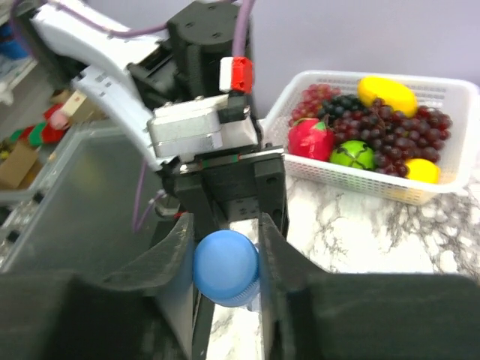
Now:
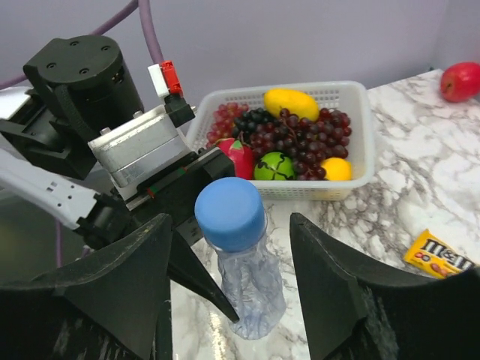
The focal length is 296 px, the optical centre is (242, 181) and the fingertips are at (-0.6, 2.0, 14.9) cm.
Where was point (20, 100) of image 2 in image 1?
[150, 49]
